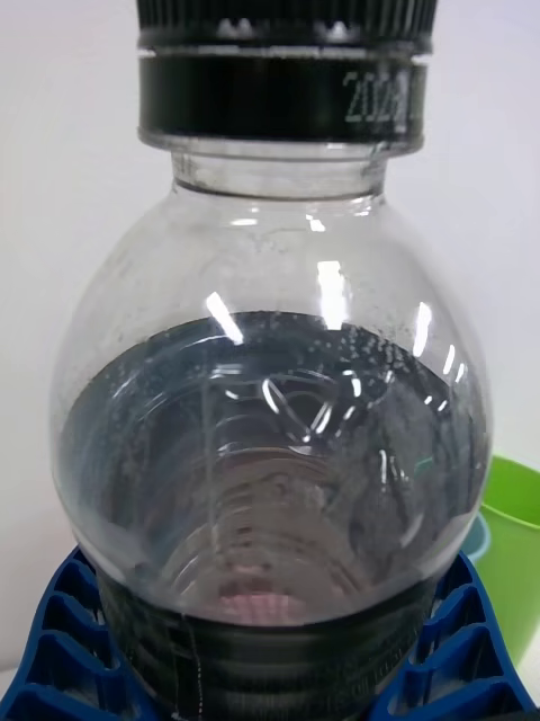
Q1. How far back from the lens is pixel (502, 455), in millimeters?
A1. 612 mm

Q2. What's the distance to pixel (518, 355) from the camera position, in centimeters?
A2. 54.7 cm

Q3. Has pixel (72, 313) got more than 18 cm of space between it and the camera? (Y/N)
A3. Y

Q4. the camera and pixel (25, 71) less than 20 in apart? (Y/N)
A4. Y

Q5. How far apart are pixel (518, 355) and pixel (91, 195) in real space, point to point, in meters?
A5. 0.507 m

